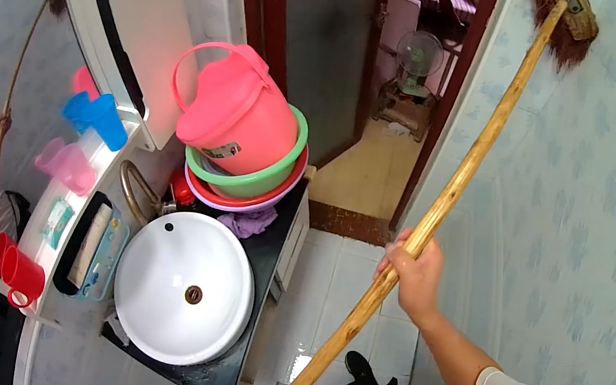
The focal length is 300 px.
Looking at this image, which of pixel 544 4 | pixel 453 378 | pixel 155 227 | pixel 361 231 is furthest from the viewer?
pixel 361 231

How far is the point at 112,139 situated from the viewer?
0.610m

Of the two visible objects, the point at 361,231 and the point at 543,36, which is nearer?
the point at 543,36

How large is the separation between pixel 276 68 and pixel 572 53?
105.5 cm

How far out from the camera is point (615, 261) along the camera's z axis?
296 millimetres

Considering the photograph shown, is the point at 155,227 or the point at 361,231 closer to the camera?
the point at 155,227

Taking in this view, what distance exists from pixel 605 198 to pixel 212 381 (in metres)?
1.022

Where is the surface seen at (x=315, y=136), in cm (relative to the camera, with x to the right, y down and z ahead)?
(3.6, -30.1, 158.8)

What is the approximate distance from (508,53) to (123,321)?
131.8 cm

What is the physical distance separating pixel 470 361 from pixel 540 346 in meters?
0.302

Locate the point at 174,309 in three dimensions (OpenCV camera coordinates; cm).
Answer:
(-44.0, 36.1, 83.0)

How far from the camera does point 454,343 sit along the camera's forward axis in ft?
1.137

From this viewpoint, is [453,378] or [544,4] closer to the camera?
[453,378]

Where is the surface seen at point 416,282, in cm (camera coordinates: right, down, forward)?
(13.4, 11.4, 34.5)

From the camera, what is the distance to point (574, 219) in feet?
1.492

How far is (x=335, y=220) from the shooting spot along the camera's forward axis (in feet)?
5.867

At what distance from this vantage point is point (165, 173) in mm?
939

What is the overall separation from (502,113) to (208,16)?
0.896m

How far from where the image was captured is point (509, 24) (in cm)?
54.5

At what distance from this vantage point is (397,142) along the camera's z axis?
197.9 centimetres

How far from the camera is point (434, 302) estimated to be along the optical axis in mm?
356

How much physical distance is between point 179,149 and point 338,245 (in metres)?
1.141

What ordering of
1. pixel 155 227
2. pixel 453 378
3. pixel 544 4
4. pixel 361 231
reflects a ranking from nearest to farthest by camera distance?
pixel 453 378 → pixel 544 4 → pixel 155 227 → pixel 361 231
